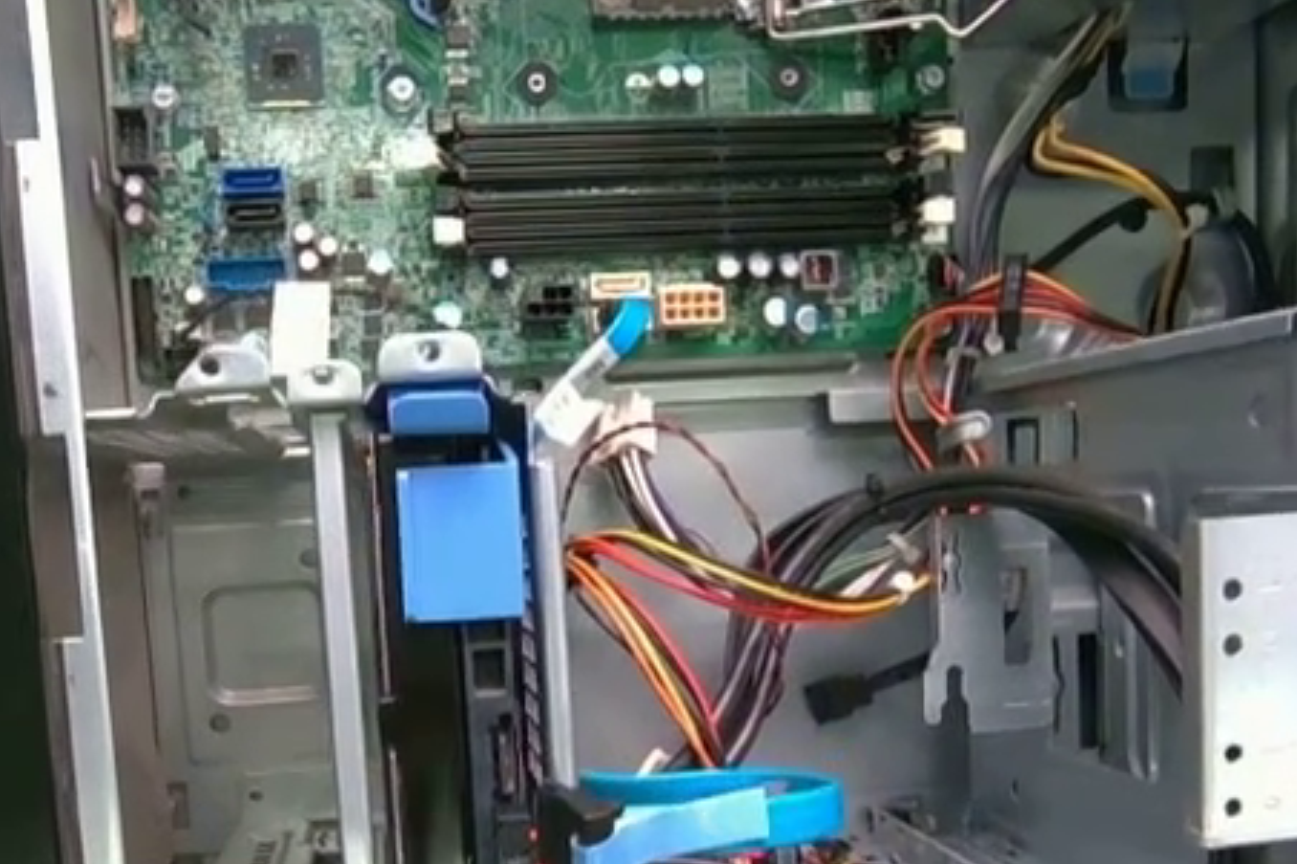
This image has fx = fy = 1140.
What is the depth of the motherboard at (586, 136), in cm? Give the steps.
Real span: about 22.9 cm
Edge pixels: (113, 136), (922, 136)
Span in pixels = 922 - 113 = 809 px
Depth = focal length * real span / span in pixels = 1140 * 22.9 / 809 = 32.3 cm
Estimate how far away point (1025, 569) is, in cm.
30.7
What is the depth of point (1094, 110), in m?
0.352
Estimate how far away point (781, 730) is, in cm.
36.4
